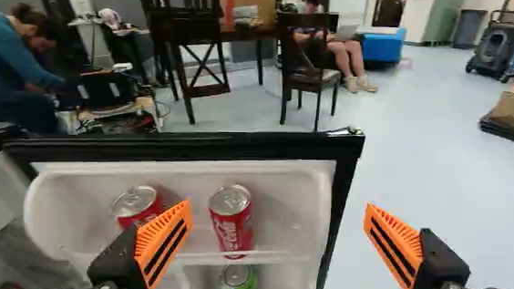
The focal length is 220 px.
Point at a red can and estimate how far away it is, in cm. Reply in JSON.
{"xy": [231, 203], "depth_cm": 27.1}
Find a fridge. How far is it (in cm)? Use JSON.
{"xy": [297, 174], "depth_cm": 27.9}
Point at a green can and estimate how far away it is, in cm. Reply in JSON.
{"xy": [239, 285], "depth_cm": 36.4}
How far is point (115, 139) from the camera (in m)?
0.258
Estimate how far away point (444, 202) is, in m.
1.256
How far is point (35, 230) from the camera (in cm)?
25.6
